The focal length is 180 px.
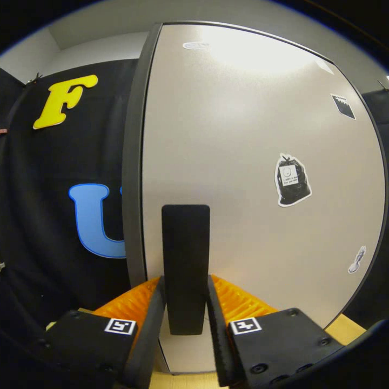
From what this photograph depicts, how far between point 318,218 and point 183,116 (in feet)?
0.612

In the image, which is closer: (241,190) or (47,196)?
(241,190)

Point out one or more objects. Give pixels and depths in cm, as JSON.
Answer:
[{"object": "shoe cabinet door", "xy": [258, 162], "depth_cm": 15.0}]

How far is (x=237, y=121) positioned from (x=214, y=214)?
10.1 cm

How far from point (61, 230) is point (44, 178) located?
0.246 m

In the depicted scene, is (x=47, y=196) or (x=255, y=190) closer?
(x=255, y=190)

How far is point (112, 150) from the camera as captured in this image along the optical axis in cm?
56.4

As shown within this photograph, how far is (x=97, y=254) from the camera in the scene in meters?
0.548

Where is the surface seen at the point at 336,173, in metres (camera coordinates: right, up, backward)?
(0.176, 0.033, -0.167)

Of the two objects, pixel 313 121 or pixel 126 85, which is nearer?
pixel 313 121

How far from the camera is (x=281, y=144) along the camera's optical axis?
0.153 meters

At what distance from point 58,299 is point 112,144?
838 mm

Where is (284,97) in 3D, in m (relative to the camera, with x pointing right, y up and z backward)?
(0.105, 0.130, -0.157)

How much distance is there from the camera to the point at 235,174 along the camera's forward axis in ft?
0.486

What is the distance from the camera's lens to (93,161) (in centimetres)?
55.0

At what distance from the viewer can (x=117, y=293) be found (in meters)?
0.561

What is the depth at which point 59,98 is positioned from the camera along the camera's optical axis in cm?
49.4

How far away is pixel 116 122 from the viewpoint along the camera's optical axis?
56.4cm
